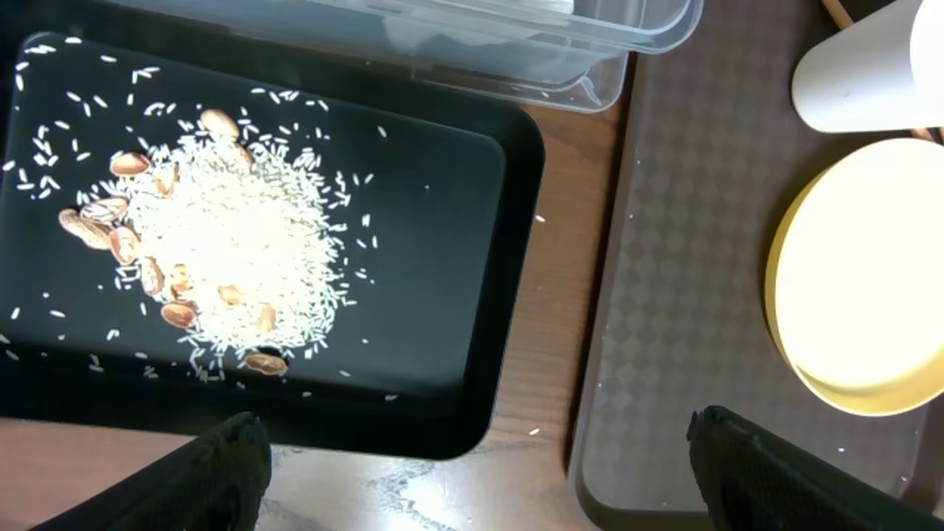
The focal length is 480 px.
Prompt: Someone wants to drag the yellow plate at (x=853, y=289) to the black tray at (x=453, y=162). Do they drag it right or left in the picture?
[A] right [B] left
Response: B

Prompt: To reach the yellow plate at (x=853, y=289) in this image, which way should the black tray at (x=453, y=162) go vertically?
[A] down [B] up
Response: A

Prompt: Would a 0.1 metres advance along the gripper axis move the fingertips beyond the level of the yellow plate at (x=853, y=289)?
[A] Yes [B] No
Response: B

